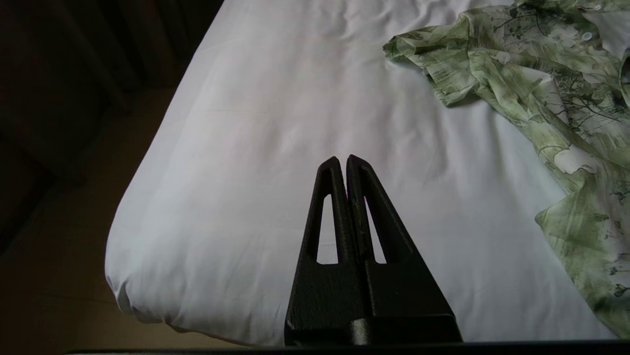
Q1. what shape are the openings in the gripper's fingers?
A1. long, narrow triangles

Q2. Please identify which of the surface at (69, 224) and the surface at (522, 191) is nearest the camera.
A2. the surface at (522, 191)

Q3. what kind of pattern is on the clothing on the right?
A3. a leafy, plant-like print

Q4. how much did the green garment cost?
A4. can't tell from the photo

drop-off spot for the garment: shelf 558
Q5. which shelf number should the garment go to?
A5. it should go to shelf 558.

